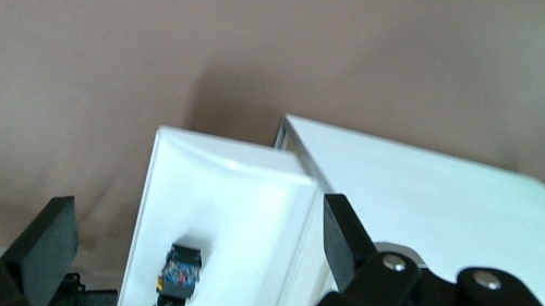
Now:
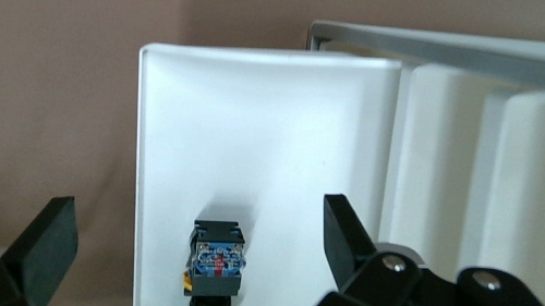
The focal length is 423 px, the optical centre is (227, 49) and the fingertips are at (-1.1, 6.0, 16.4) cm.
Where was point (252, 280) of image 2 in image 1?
[201, 291]
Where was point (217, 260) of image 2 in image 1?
[181, 275]
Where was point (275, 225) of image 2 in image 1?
[223, 259]
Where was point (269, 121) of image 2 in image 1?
[235, 190]
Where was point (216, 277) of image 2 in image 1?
[178, 285]
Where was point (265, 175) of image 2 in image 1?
[225, 224]
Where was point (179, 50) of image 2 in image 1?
[183, 134]
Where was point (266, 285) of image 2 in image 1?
[209, 296]
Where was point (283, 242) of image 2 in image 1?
[227, 270]
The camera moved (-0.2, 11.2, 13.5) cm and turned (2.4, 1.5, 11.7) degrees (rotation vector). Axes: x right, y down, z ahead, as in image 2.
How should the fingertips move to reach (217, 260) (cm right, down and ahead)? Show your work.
Same point in image 1: (181, 275)
Lens distortion: small
With the camera's turn undone = (181, 275) rotated by (-2.4, -1.5, -11.7) degrees = (219, 305)
Parallax in y = 305 - 260 = 45 px
Pixels from centre = 305 - 49 = 256 px
Depth = (focal length * move down - pixels from centre * move ahead) / parallax = (423 * 11.2 - 256 * 13.5) / 45 = (4737.6 - 3456) / 45 = 1281.6 / 45 = 28.5 cm
Right of the camera ≈ -0.6 cm
Down from the camera ≈ 14.4 cm
From the fingertips = (right, down, depth) - fingertips = (-0.6, 14.4, 28.5) - (-1.1, 6.0, 16.4) = (0.5, 8.4, 12.1) cm
Is that point where the fingertips would close? no
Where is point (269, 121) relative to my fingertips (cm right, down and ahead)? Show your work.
Same point in image 1: (235, 190)
Lens distortion: small
With the camera's turn undone = (235, 190) rotated by (-2.4, -1.5, -11.7) degrees = (255, 206)
Parallax in y = 206 - 121 = 85 px
Pixels from centre = 206 - 49 = 157 px
Depth = (focal length * move down - pixels from centre * move ahead) / parallax = (423 * 11.2 - 157 * 13.5) / 85 = (4737.6 - 2119.5) / 85 = 2618.1 / 85 = 30.8 cm
Right of the camera = (x - centre x) * depth / focal length = (269 - 227) * 30.8 / 423 = 3.1 cm
Down from the camera = (y - centre y) * depth / focal length = (121 - 49) * 30.8 / 423 = 5.2 cm
From the fingertips = (right, down, depth) - fingertips = (3.1, 5.2, 30.8) - (-1.1, 6.0, 16.4) = (4.2, -0.8, 14.4) cm
Is that point where the fingertips would close? no
